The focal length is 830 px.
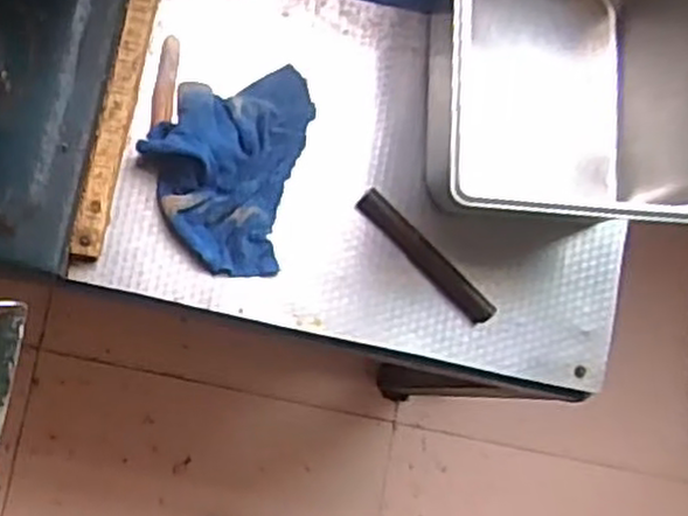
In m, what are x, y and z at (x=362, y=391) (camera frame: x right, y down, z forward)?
(0.025, 0.224, 1.406)

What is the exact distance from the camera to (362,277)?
2.916 feet

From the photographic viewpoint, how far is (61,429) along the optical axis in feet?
4.20

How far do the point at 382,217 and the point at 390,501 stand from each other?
2.144ft

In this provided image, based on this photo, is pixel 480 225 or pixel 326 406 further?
pixel 326 406

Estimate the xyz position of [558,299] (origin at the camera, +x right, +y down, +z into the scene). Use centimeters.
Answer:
(21.8, 4.7, 95.0)

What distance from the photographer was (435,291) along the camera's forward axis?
90.7 cm

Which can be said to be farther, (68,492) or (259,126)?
(68,492)

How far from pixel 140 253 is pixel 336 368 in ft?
2.04

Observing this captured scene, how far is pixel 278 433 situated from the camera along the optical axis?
4.400 feet

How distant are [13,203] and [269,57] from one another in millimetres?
322

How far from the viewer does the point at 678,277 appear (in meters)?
1.60

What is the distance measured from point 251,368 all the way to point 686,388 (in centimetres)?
77.3

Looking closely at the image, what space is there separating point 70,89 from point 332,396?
2.422ft

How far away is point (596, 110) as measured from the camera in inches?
39.49

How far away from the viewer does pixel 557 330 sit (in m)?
0.94

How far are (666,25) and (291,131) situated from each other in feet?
1.25

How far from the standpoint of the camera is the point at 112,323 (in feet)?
4.30

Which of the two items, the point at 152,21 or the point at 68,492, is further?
the point at 68,492

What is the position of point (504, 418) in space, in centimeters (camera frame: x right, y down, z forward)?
(26.2, 27.8, 150.0)

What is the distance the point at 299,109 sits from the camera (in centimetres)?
90.6
